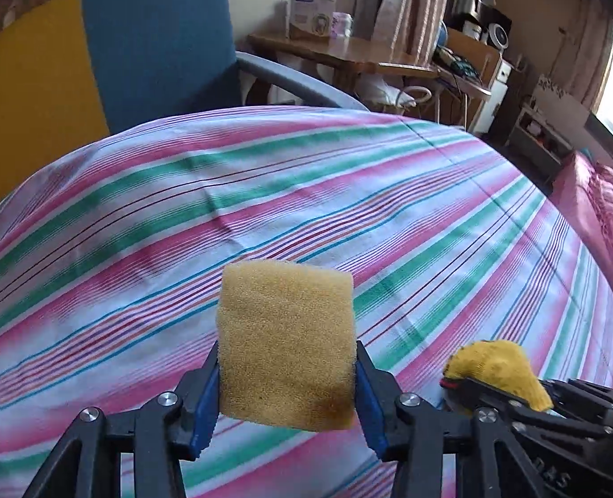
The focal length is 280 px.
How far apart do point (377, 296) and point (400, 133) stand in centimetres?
28.7

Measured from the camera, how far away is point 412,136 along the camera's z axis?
379 mm

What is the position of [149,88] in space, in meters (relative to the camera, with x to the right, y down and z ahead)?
(-0.371, -0.407, 0.507)

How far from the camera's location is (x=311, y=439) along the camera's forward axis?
137 millimetres

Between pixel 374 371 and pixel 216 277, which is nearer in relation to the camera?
pixel 374 371

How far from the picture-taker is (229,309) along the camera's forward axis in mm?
104

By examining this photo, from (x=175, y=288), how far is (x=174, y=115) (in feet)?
1.981

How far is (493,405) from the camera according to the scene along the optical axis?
109mm

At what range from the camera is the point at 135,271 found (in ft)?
0.604

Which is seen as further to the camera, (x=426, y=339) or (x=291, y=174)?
(x=291, y=174)

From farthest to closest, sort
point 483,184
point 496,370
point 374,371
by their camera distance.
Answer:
1. point 483,184
2. point 496,370
3. point 374,371

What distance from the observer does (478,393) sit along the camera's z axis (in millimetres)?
125

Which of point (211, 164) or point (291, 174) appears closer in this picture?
point (211, 164)

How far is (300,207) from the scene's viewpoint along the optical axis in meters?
0.250

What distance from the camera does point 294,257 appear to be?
0.214 metres

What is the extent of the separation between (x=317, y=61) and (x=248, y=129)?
551 mm

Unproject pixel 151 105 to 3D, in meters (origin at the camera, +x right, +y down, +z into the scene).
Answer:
(-0.374, -0.370, 0.535)

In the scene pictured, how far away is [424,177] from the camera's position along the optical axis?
0.311m

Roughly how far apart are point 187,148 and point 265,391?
21.9cm

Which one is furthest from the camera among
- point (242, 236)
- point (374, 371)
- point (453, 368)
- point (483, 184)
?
point (483, 184)

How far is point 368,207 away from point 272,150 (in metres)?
0.114

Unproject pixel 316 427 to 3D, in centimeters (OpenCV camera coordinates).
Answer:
(0.5, 6.8, 8.9)

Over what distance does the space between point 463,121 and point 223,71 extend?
1.545m
